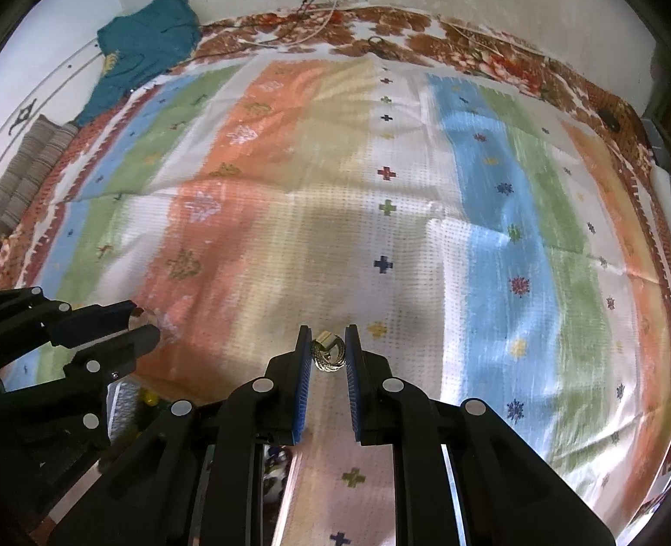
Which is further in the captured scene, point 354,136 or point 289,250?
point 354,136

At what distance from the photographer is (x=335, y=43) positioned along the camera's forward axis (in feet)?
1.509

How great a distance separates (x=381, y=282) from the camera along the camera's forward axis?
22.4cm

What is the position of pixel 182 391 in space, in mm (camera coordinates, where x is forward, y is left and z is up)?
(185, 131, -102)

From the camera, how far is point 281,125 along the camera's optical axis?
0.319m

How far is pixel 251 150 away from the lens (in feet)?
0.993

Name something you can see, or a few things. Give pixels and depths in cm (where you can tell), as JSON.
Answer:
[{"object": "box", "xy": [289, 473], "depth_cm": 15.6}, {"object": "cloth", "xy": [419, 183], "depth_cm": 26.8}, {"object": "teal garment", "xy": [146, 45]}]

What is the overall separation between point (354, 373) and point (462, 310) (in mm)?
159

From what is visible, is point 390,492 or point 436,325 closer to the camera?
point 390,492

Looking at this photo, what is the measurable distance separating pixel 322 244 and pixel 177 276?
148 millimetres

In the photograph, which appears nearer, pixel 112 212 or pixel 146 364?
pixel 146 364

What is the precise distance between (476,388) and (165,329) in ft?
0.916

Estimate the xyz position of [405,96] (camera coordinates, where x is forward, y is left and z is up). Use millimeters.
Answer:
(348, -113, 282)

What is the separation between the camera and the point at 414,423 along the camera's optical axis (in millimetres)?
63

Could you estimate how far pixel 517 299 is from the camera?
21.0cm

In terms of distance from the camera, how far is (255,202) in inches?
10.24

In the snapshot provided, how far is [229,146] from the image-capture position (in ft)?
1.006

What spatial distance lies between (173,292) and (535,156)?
1.723 feet
